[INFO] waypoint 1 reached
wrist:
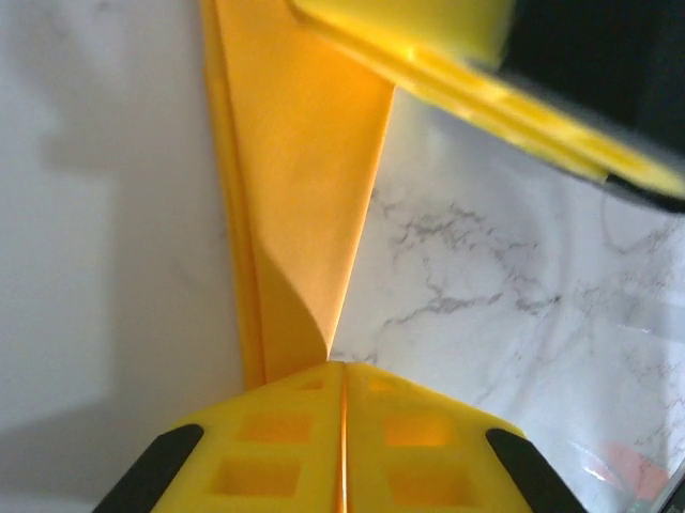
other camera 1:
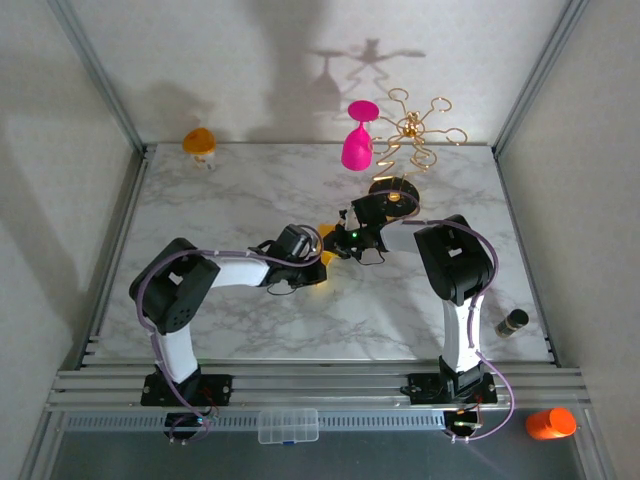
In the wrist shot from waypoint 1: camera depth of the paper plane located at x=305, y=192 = 3.1 in.
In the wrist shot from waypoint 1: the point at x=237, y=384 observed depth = 3.1 in.
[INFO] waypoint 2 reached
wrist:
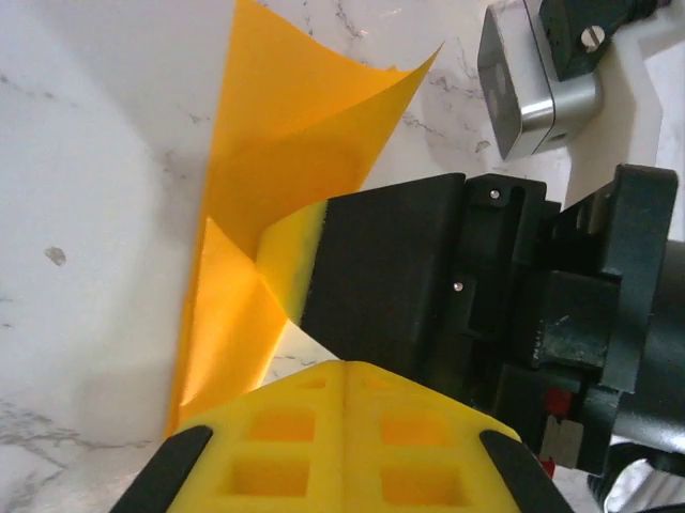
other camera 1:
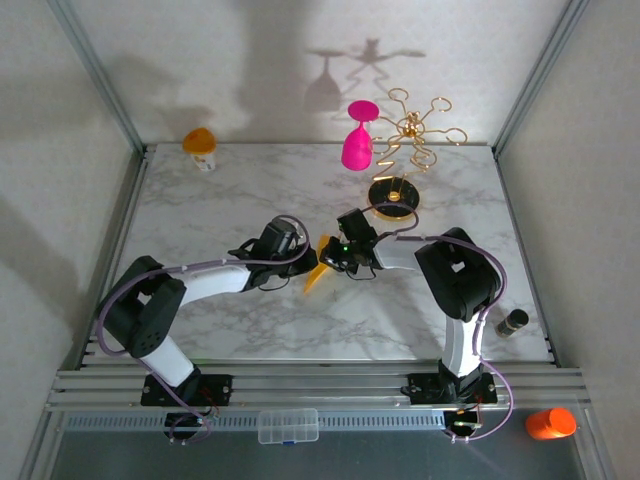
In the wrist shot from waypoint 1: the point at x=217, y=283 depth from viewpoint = 2.9 in.
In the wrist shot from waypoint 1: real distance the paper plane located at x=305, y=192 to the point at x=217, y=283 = 0.9 in.
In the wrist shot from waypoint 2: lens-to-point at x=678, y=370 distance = 3.5 in.
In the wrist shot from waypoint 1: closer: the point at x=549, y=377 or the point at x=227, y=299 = The point at x=227, y=299.
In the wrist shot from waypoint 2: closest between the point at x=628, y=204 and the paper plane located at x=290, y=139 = The point at x=628, y=204.
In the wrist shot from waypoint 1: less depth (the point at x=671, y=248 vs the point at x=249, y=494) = The point at x=249, y=494.
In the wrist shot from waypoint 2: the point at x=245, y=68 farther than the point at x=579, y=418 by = 2.4 in.
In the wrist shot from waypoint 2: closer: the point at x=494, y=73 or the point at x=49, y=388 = The point at x=49, y=388.
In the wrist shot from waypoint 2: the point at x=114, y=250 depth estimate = 4.6 in.
